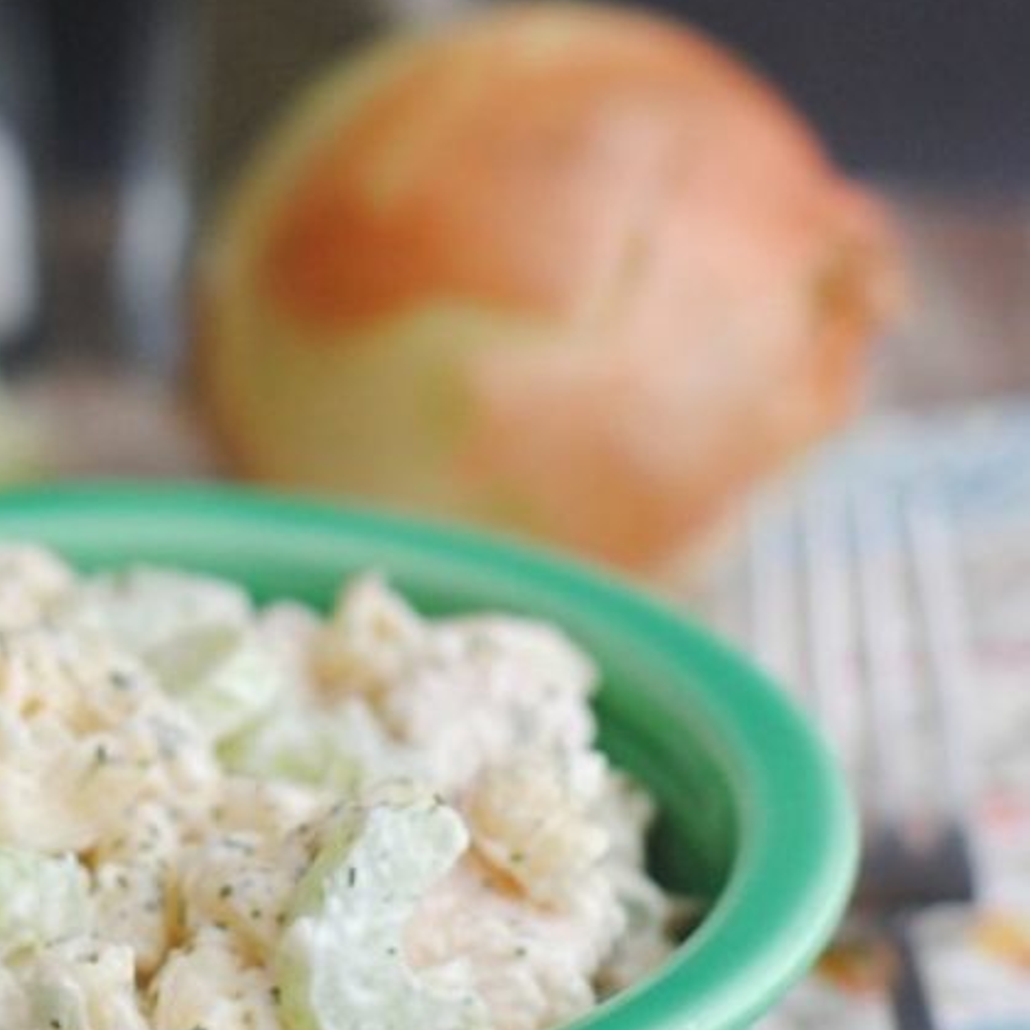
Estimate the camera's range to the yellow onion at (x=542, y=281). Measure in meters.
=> 0.648 meters
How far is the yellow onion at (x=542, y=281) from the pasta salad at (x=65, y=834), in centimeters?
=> 16.0 centimeters
